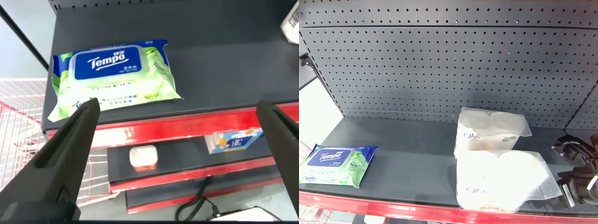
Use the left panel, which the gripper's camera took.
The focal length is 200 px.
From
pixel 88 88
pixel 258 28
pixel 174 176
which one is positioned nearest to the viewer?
pixel 88 88

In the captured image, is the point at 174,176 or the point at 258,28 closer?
the point at 258,28

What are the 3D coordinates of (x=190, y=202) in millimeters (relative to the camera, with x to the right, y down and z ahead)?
(223, 493, 1080)

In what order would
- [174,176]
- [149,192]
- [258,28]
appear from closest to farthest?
1. [258,28]
2. [174,176]
3. [149,192]

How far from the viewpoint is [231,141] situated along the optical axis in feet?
2.008

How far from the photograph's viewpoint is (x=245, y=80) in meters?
0.357

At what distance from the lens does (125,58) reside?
1.033 feet

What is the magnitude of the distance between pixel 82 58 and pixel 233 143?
53.4 cm

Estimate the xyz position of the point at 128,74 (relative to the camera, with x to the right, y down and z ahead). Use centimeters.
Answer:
(-3.0, -5.4, 29.6)

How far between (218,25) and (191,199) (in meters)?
0.928

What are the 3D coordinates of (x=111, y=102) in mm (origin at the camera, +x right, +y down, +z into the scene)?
(-57, -14, 313)

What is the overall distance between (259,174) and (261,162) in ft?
1.458

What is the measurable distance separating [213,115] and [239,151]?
1.561 feet

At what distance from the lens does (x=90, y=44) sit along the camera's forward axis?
419 mm

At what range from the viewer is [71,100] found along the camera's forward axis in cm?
30.5

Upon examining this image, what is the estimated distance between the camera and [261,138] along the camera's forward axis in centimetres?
74.3

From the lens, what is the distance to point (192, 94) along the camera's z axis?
34.5 cm

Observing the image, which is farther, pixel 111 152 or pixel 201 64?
pixel 111 152

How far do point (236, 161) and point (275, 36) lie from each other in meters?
0.450

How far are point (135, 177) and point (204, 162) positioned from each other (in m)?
0.247

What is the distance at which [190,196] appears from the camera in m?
1.060

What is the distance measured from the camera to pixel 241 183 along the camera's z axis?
3.512 ft

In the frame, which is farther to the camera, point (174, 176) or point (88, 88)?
point (174, 176)
